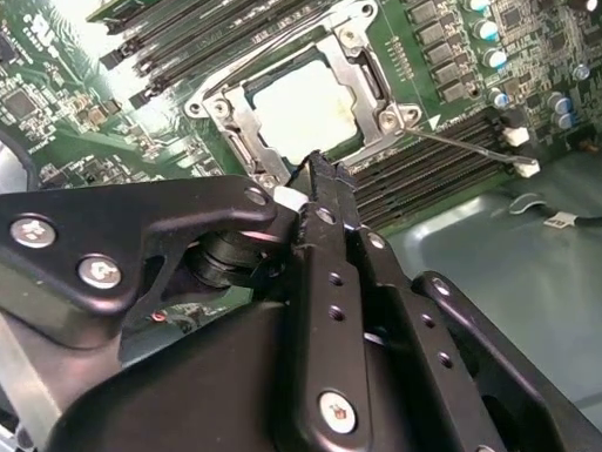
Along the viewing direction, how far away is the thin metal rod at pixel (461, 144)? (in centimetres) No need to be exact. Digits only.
24
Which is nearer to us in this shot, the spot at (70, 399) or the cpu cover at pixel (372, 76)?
spot at (70, 399)
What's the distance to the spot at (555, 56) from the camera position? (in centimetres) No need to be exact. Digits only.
22
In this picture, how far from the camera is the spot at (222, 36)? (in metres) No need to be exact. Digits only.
0.21
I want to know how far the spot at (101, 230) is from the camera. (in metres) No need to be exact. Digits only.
0.08
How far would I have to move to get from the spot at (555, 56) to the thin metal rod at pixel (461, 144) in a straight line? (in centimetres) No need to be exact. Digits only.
6
